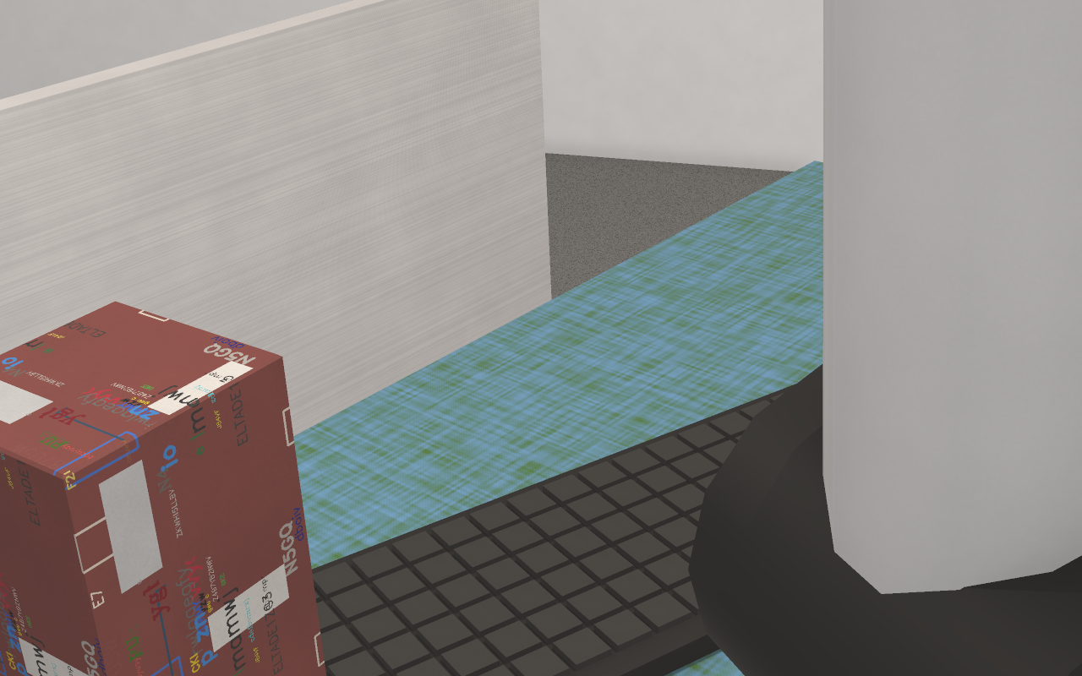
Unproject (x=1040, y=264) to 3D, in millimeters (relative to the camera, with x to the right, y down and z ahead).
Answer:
(91, -14, 266)

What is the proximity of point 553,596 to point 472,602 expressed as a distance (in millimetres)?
33

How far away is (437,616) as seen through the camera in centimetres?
57.0

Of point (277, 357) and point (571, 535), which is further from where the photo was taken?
point (571, 535)

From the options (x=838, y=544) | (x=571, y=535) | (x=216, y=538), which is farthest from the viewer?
(x=571, y=535)

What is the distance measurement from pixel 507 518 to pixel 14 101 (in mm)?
449

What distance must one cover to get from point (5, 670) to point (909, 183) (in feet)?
0.915

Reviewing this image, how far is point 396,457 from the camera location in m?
0.710

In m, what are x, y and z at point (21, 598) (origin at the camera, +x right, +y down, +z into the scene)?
(-0.135, 0.068, 0.376)

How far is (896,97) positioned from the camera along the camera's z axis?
26.5 cm

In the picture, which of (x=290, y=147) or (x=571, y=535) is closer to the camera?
(x=571, y=535)

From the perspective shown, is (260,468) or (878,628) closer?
(878,628)

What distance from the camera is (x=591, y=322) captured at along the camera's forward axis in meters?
0.835

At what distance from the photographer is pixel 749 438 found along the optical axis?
36.9 centimetres

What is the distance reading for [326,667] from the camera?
0.548 meters

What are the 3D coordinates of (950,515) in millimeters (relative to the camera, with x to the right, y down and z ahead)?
(84, 36, 297)

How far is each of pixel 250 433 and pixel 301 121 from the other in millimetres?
682

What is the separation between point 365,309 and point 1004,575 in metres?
0.875

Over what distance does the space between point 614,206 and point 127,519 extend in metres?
2.295

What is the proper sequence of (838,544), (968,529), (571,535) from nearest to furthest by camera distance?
(968,529), (838,544), (571,535)

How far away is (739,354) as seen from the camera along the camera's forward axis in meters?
0.792

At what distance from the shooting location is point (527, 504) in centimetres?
63.7

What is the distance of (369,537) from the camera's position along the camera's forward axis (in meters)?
0.649
